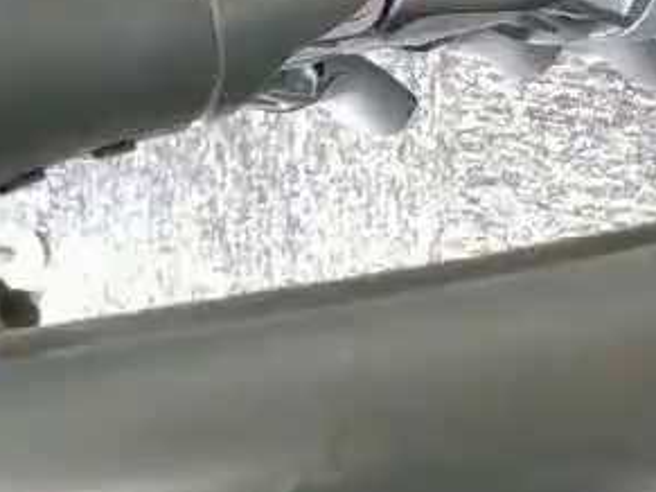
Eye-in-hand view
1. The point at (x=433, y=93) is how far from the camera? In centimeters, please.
The camera is 76.1 cm from the point at (x=433, y=93).
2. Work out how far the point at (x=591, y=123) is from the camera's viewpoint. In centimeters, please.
Roughly 67.4 cm.
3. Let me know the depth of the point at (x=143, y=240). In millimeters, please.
Its depth is about 1023 mm.
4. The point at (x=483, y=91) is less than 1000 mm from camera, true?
Yes
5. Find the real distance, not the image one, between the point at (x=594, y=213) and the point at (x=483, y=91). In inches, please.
approx 4.9 in
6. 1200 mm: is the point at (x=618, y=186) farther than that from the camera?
No
